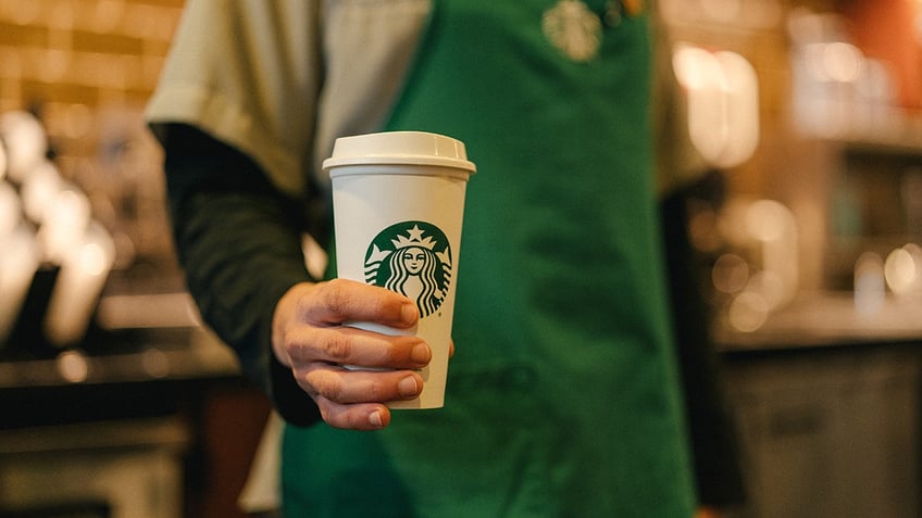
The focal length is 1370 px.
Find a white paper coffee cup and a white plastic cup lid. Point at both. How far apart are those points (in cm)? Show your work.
White paper coffee cup: at (403, 231), depth ~ 81.1 cm
White plastic cup lid: at (399, 150), depth ~ 81.1 cm
Difference across the image ~ 4.8 cm
Depth difference = 81.1 - 81.1 = 0.0 cm
Distance = sqrt(difference across the image**2 + depth difference**2) = sqrt(4.8**2 + 0.0**2) = 4.8 cm
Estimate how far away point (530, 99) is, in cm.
111.8
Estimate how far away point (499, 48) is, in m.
1.106
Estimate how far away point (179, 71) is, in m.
1.060
